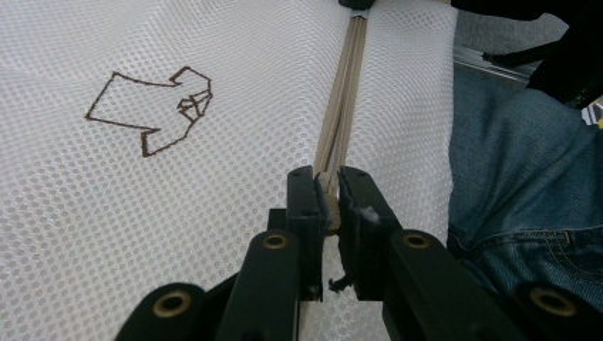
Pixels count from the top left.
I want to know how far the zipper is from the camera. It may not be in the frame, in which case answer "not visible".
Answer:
0.183 metres
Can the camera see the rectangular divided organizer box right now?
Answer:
no
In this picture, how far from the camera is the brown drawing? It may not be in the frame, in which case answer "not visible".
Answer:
0.175 metres
